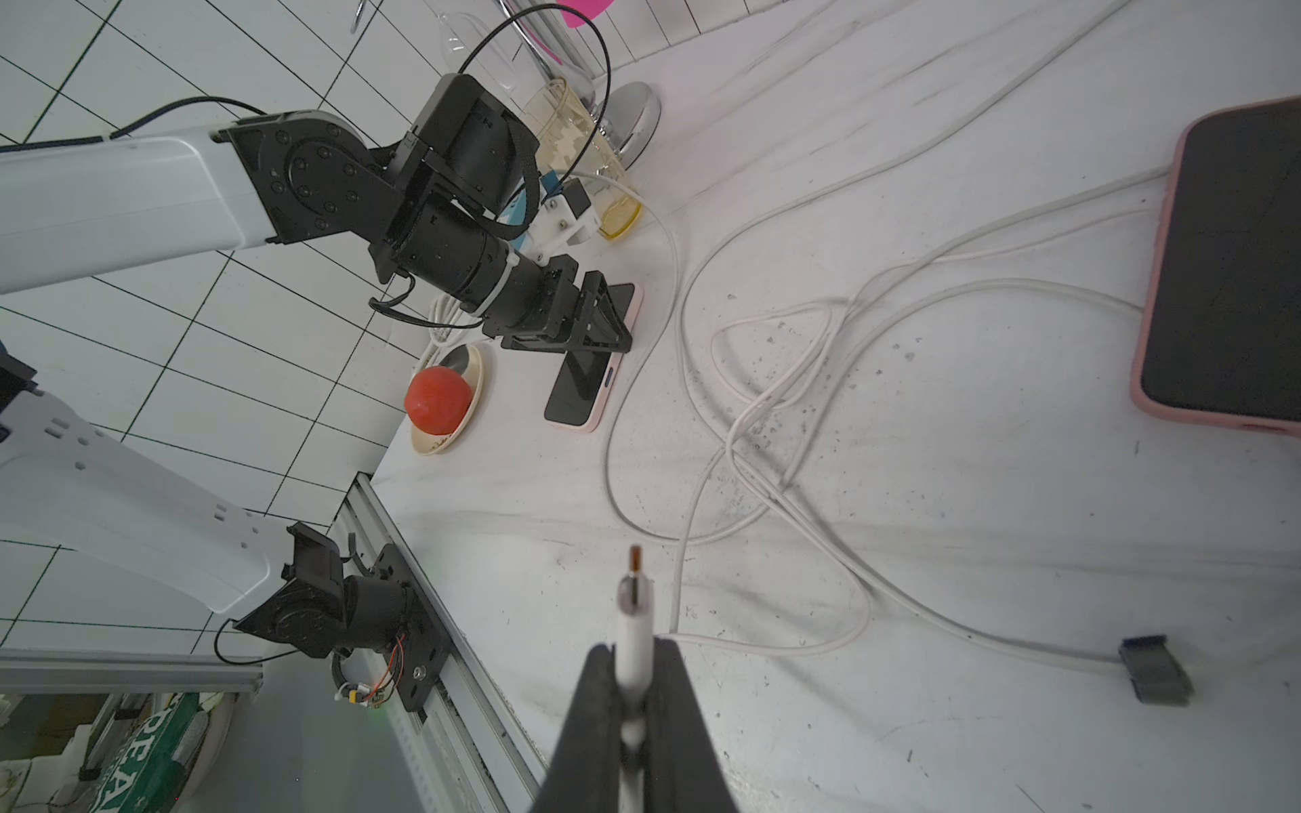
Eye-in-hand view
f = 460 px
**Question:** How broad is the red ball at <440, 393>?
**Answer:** 7.4 centimetres.

